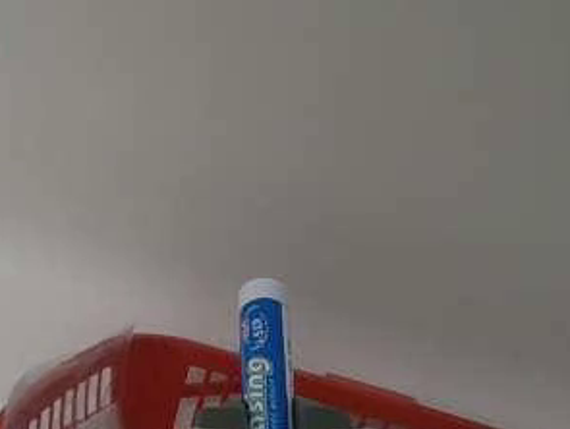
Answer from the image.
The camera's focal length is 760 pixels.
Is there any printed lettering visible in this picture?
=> Yes, there is.
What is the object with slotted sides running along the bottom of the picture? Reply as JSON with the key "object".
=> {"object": "plastic basket"}
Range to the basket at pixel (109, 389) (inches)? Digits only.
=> 13.0
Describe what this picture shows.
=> A blue tube-shaped item with a white end stands in front of a red plastic basket with slotted sides, against a plain greyish background.
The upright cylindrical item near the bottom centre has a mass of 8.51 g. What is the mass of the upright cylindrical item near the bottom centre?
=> 8.51 g
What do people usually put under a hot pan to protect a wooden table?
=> A trivet or heat-proof mat
